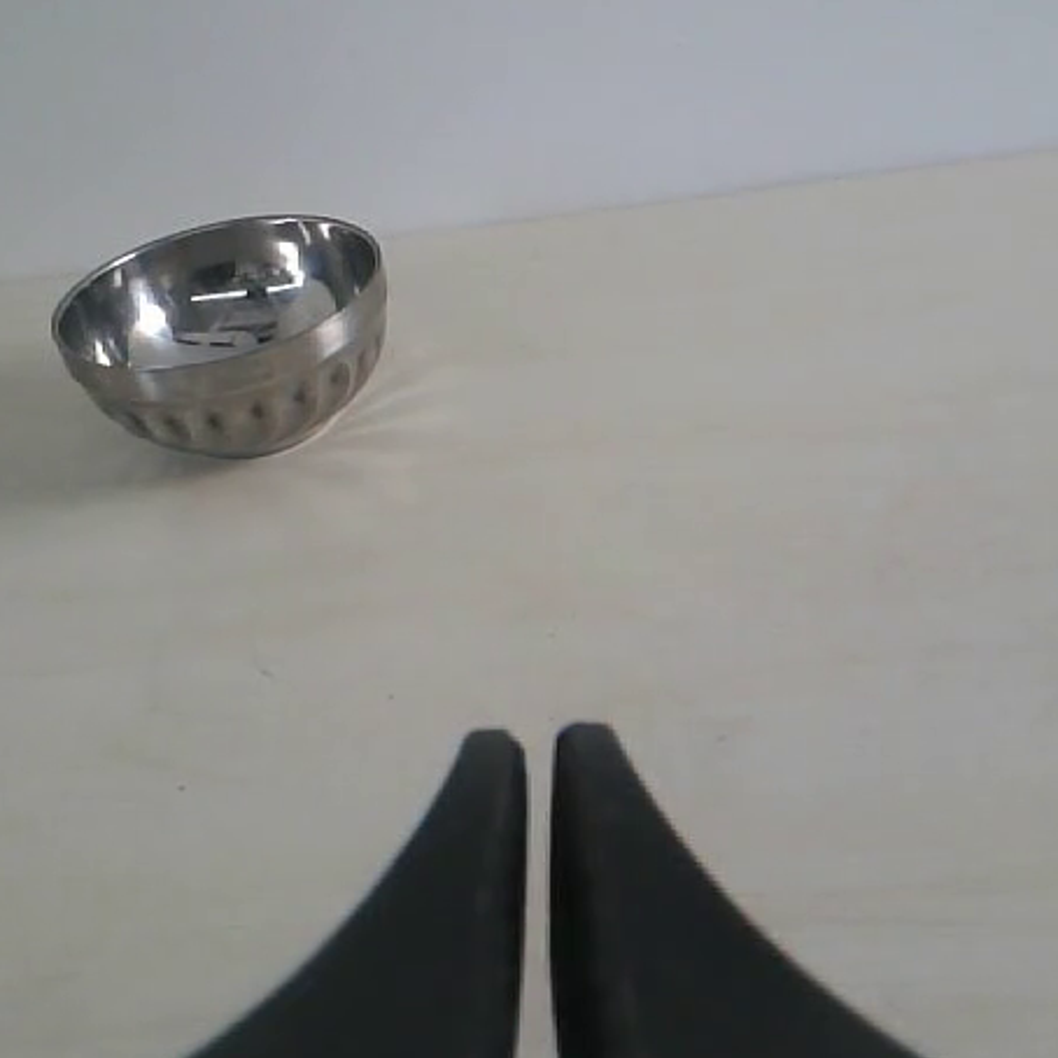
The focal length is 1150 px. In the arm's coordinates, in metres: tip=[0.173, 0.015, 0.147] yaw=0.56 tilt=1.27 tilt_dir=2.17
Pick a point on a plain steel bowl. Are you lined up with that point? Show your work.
Plain steel bowl: at (210, 364)
Going straight down, the gripper lands: below the image
Gap right in the image ≈ -0.132 m
Gap up in the image ≈ 0.290 m
Image right, in the arm's axes = (cos(yaw), sin(yaw)) = (cos(0.56), sin(0.56)) = (0.847, 0.531)
Image up, in the arm's axes = (-sin(yaw), cos(yaw)) = (-0.531, 0.847)
Move = gap right × image right + gap up × image up = -0.132 × (0.847, 0.531) + 0.290 × (-0.531, 0.847) = (-0.266, 0.176) m
Goal = tip + move = (0.173, 0.015) + (-0.266, 0.176) = (-0.093, 0.191) m
Length of the move = √((-0.266)² + 0.176²) = 0.319 m
Lined up (within 0.02 m)? 0.319 ≥ 0.02, so no
